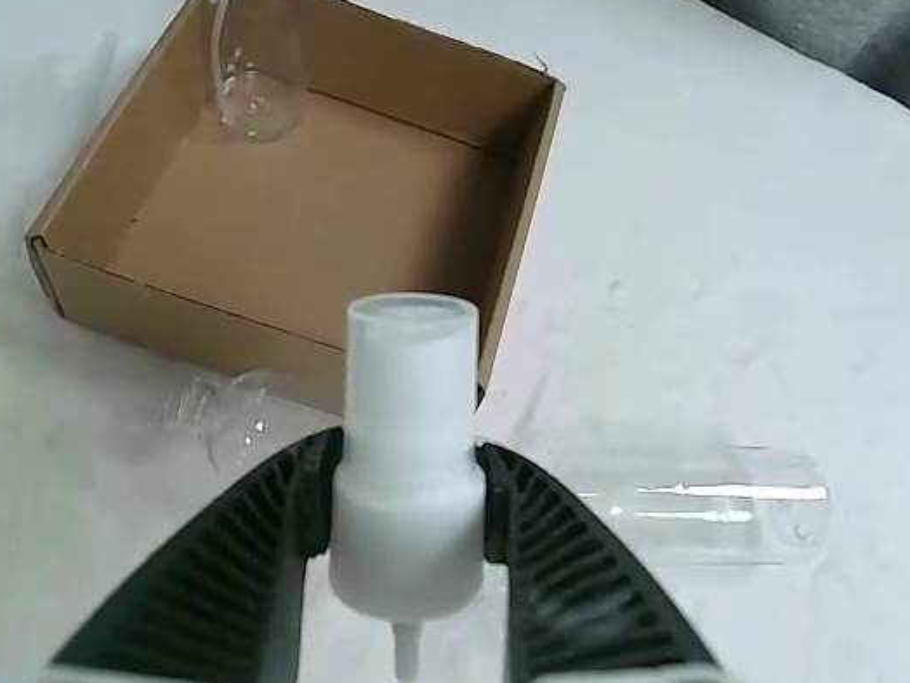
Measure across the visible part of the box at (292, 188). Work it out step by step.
Physical span ≈ 15.3 cm
Opposite edges: (100, 130), (519, 257)
Apparent span = √((519 − 100)² + (257 − 130)²) = 438 px
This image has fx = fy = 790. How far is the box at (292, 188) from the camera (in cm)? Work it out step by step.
Depth = focal length × physical span / apparent span = 790 × 15.3 / 438 = 27.6 cm
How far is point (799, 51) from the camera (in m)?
0.44
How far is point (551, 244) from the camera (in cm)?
34.6
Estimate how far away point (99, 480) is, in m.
0.27
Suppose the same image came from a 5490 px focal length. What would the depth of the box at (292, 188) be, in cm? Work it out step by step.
Depth = focal length × physical span / apparent span = 5490 × 15.3 / 438 = 191.8 cm
